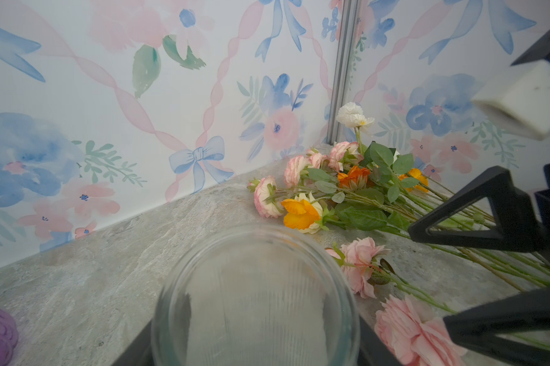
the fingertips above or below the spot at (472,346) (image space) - above
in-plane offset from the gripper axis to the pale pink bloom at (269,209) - right 31 mm; down 129 mm
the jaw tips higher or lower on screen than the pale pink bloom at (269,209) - lower
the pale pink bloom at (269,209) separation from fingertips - 304 mm
